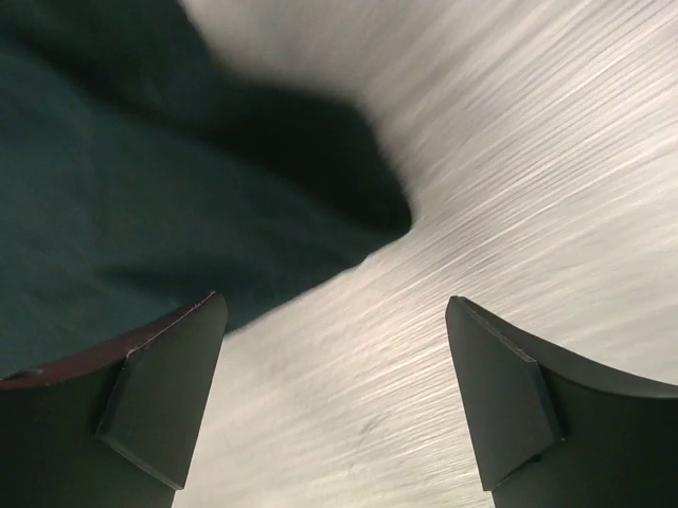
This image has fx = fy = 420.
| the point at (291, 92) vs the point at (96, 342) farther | the point at (96, 342) |
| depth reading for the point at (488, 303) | 20.1 centimeters |
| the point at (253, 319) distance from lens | 23.7 centimeters |
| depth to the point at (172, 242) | 21.8 centimeters |
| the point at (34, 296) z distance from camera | 26.9 centimeters |
